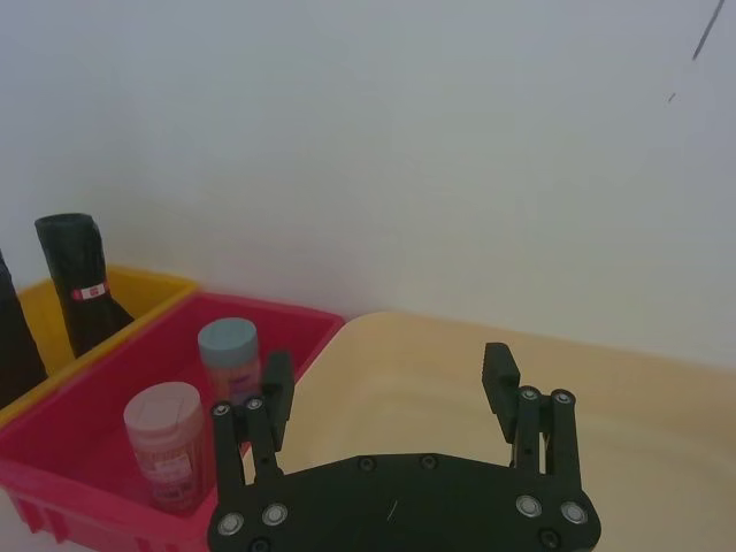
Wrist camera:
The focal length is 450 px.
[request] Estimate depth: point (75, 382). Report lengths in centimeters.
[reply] 35.2cm
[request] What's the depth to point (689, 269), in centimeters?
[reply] 34.5cm
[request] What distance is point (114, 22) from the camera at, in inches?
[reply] 16.2in
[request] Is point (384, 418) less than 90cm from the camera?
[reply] yes
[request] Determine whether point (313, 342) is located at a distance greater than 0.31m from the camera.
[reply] yes
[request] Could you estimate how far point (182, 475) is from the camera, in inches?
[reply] 12.0in
